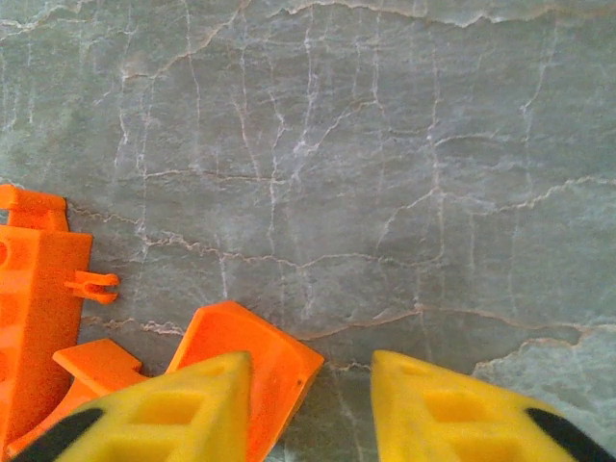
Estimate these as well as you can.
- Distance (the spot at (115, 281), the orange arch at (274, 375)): 6.0 cm
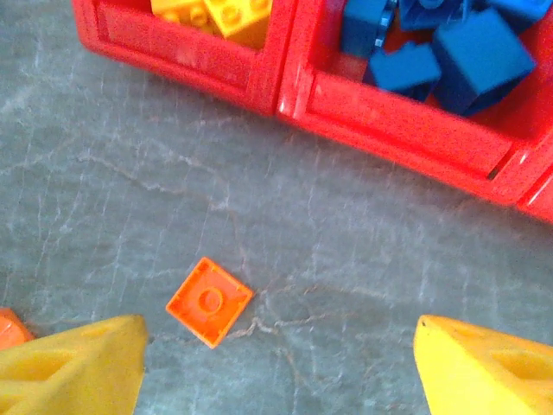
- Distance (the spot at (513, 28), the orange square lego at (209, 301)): 21.4 cm
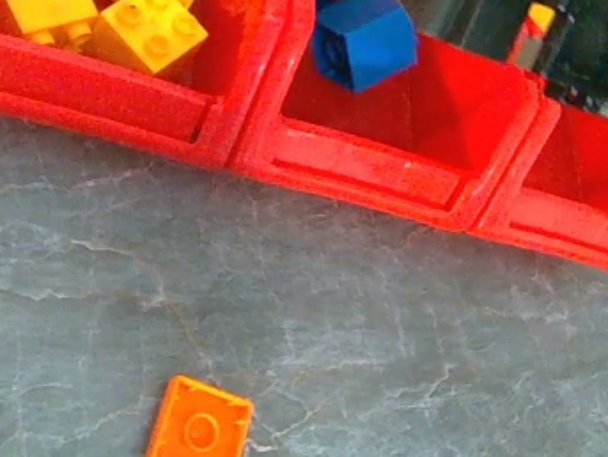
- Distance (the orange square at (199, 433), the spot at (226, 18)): 16.2 cm
